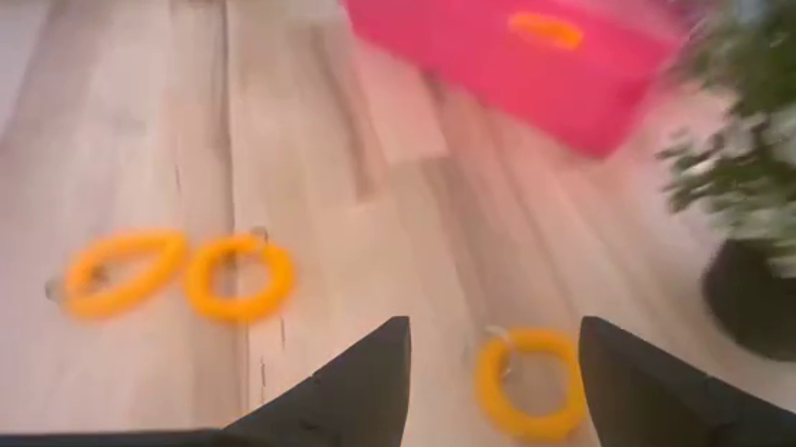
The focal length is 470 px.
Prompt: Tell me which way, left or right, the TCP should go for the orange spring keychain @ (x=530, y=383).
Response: right

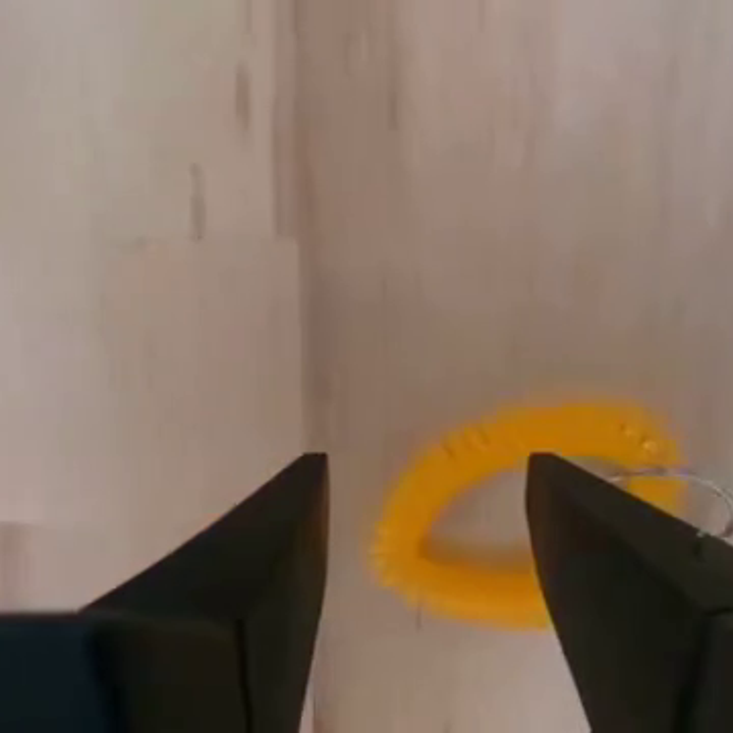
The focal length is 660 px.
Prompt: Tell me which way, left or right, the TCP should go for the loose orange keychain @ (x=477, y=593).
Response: right

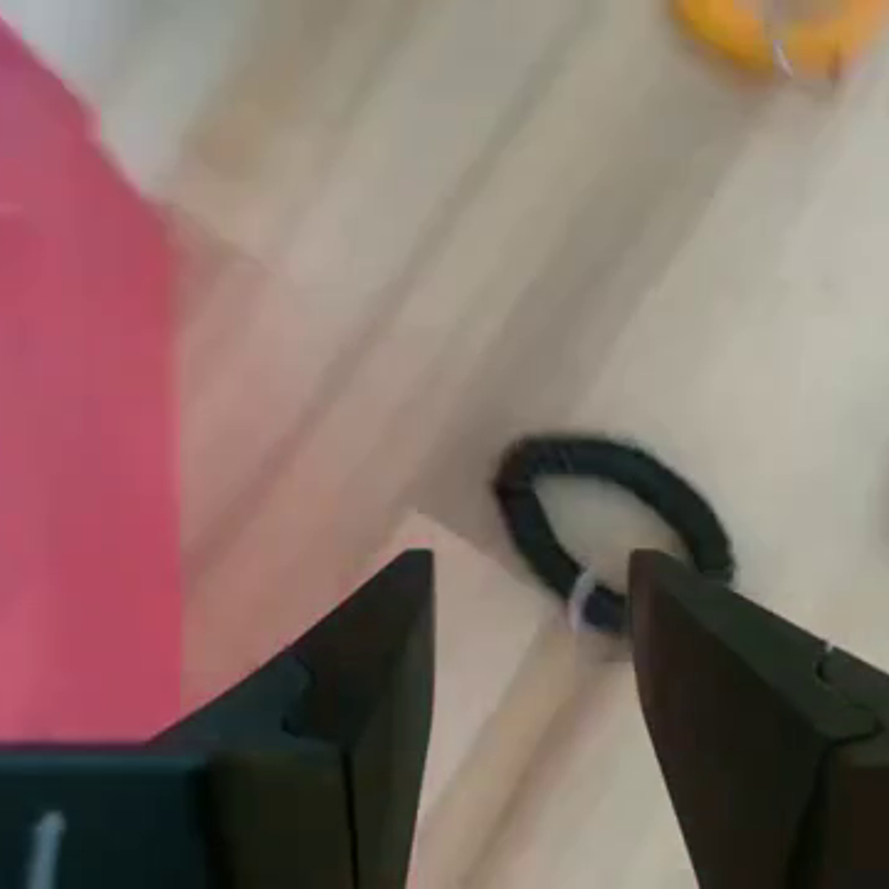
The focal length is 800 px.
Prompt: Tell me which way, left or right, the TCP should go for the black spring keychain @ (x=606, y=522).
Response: right

